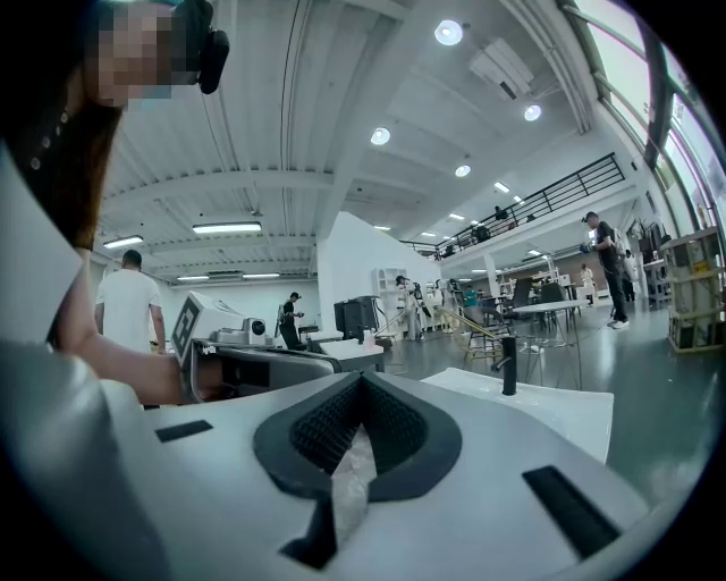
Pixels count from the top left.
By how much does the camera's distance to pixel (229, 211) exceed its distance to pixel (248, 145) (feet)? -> about 3.3 feet
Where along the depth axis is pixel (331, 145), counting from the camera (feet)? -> about 5.1 feet
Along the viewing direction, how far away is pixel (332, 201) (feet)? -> about 7.4 feet
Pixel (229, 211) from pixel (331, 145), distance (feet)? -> about 6.7 feet
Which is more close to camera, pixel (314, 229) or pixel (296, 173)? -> pixel (296, 173)
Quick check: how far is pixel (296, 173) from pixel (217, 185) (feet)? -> about 3.3 feet
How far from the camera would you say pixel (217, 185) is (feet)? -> about 5.0 feet
